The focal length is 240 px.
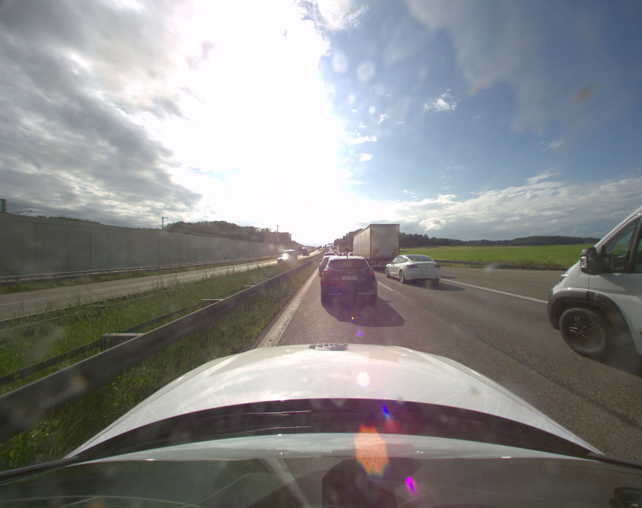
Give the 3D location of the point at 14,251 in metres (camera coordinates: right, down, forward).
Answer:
(-24.65, -0.11, 19.02)

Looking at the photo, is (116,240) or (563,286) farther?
(116,240)

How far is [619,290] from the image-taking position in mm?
3046

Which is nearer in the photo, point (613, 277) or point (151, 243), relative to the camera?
point (613, 277)

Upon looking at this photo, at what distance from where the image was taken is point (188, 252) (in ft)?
139

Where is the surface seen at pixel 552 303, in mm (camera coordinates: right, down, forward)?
(3735, 833, 3948)

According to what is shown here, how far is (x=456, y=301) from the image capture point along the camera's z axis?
7354 millimetres

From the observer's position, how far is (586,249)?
3.41m

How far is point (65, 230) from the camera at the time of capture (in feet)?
74.6

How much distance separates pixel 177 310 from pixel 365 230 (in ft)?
68.3

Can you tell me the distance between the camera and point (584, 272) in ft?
10.8

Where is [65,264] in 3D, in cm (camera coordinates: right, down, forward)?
(-2451, 106, 2267)

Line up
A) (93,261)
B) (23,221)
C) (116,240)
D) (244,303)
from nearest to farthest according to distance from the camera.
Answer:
1. (244,303)
2. (23,221)
3. (93,261)
4. (116,240)

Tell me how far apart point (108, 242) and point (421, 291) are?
33.4 meters

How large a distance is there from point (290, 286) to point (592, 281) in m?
8.25

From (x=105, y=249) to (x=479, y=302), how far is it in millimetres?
35110

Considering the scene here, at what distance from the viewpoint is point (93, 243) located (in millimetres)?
25395

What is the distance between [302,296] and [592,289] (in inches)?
277

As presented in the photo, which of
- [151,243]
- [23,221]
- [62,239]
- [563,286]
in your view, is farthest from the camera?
[151,243]

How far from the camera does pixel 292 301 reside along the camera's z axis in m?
7.73

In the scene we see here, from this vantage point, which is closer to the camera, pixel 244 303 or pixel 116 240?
pixel 244 303

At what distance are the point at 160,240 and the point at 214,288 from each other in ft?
123

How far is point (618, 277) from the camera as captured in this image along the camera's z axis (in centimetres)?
305
